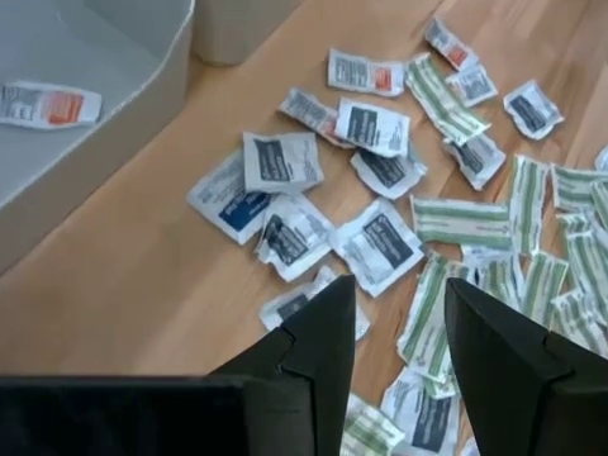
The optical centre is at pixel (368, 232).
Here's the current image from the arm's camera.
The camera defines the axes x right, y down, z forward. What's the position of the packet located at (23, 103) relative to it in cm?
[-20.2, -7.5, 23.8]
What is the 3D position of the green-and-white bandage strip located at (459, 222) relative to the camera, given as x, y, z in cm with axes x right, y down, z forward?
[7.0, -0.7, 31.4]
